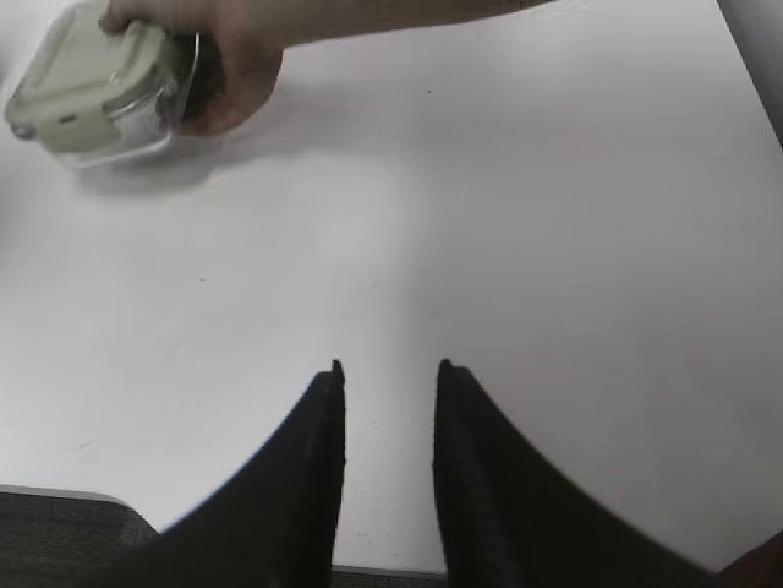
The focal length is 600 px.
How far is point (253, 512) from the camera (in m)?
0.07
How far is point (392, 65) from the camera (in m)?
0.55
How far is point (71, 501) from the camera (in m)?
0.33
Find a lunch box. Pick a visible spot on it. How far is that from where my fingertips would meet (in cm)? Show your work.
Where the fingertips would meet: at (388, 397), depth ≈ 12.1 cm
Lunch box: at (92, 86), depth ≈ 38.3 cm
Forward = object depth - fingertip depth = 38.3 - 12.1 = 26.2 cm
Right of the fingertips ≈ -19.0 cm
Down from the fingertips ≈ -14.2 cm
Distance = sqrt(forward^2 + right^2 + down^2) = sqrt(26.2^2 + (-19.0)^2 + (-14.2)^2) = 35.3 cm
